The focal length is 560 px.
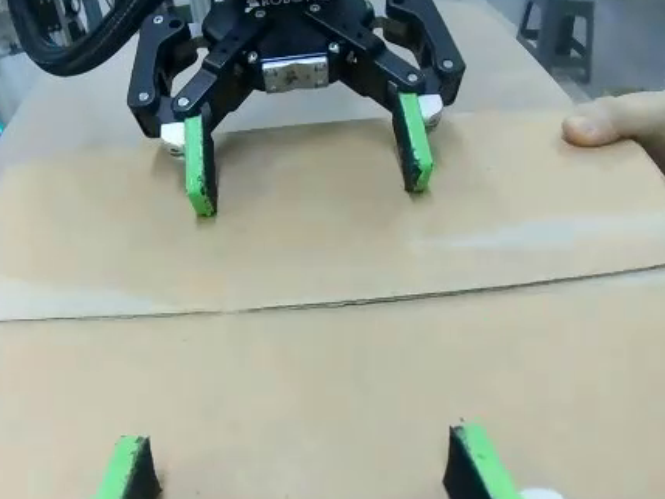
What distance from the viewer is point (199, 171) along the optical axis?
0.224 metres

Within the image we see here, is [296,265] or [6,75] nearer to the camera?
[296,265]

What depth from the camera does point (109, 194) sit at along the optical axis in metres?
0.245

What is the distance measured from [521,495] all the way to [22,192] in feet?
0.824

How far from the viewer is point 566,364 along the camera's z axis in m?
0.157

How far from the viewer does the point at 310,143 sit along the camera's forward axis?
0.268m

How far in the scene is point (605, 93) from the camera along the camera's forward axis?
216.9 centimetres

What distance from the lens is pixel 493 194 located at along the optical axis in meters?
0.231

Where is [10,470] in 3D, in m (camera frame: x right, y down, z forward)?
(-0.093, 0.064, 0.135)

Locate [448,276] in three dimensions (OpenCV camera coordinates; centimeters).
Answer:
(4.3, 1.0, 20.2)

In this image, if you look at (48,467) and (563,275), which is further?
(563,275)

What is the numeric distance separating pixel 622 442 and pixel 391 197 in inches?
5.34

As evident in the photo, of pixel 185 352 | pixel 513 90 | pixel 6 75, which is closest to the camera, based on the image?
pixel 185 352

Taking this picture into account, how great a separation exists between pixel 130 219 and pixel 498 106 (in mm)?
384

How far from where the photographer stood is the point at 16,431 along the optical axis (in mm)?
145

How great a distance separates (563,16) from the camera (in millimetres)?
2074

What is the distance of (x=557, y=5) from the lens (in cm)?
204.7

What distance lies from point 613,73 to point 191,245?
2.646m

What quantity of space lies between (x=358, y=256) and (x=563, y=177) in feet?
0.339

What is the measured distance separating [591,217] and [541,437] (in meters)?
0.106

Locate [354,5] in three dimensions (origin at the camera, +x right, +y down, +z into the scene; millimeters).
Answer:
(12, -115, 248)

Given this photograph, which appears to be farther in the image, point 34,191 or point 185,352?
point 34,191

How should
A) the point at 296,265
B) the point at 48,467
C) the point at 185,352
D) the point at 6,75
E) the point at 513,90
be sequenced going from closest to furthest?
1. the point at 48,467
2. the point at 185,352
3. the point at 296,265
4. the point at 513,90
5. the point at 6,75
